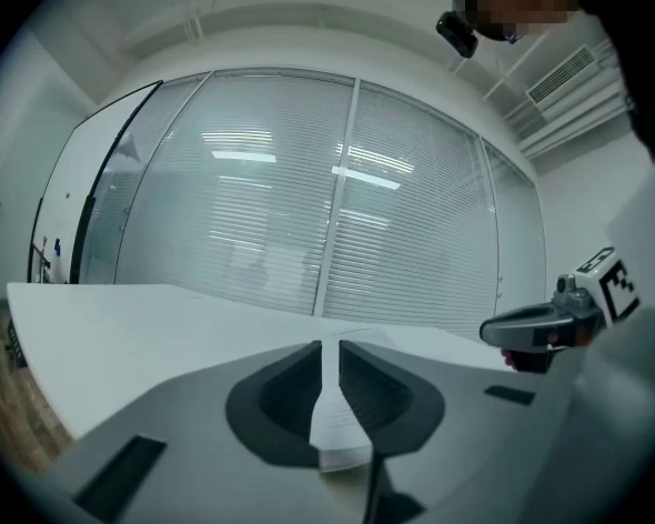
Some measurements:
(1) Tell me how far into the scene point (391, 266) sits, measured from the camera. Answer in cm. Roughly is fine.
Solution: 70
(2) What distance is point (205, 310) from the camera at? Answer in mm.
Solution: 424
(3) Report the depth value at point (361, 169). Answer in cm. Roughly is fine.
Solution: 72
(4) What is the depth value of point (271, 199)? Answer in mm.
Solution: 666
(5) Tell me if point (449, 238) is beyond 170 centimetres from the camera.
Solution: no
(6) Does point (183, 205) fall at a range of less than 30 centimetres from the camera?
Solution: no
